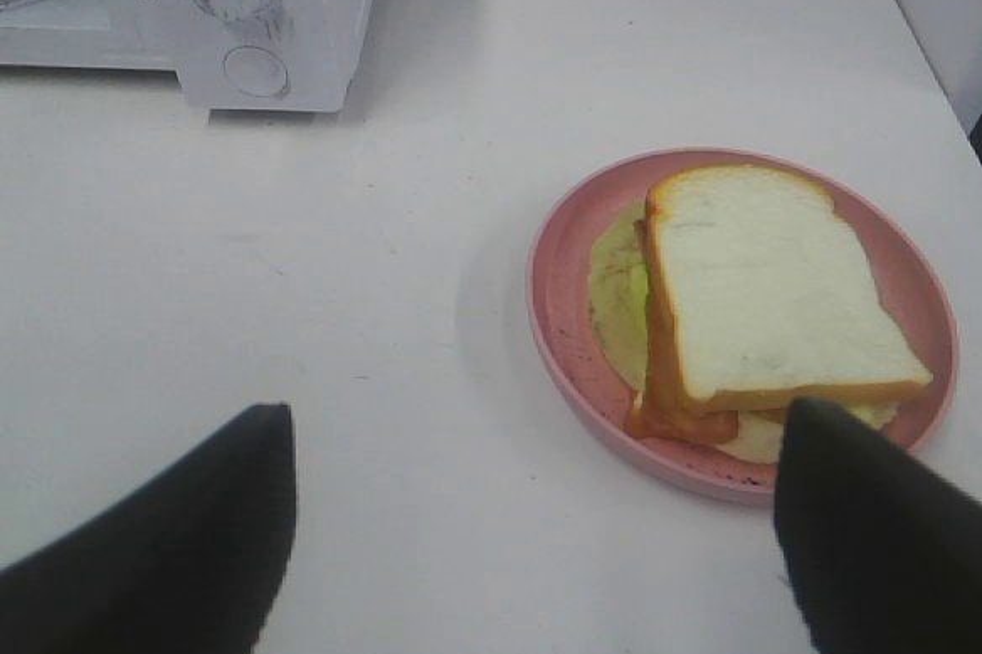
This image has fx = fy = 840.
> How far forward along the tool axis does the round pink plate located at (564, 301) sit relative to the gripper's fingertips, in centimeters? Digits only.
29.0
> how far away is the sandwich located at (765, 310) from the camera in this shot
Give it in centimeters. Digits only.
37.9
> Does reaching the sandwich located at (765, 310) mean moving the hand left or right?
right
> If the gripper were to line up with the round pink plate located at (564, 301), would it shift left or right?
right
